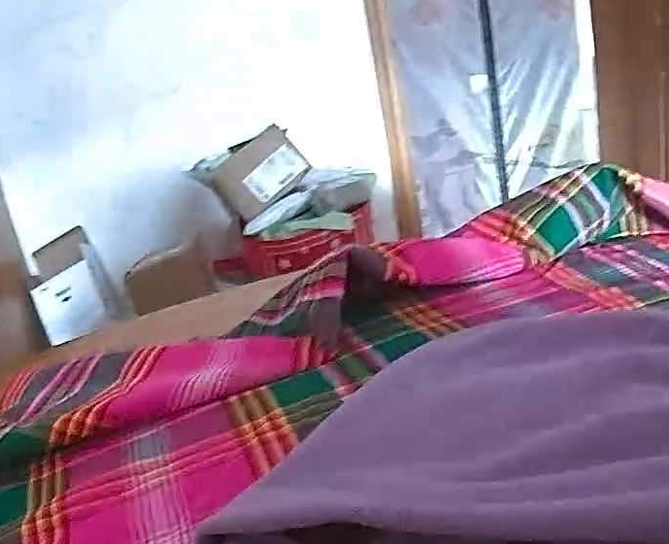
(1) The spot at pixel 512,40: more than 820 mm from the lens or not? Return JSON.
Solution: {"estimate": true}
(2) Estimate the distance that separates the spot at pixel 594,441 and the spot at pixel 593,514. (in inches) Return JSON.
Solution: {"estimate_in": 1.4}
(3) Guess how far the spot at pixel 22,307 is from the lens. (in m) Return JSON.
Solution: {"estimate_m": 1.276}
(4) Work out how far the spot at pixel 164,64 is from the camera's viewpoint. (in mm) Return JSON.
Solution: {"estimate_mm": 1362}
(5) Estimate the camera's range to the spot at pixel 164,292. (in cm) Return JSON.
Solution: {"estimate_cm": 125.9}
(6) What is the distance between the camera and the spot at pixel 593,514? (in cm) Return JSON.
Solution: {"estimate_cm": 13.3}
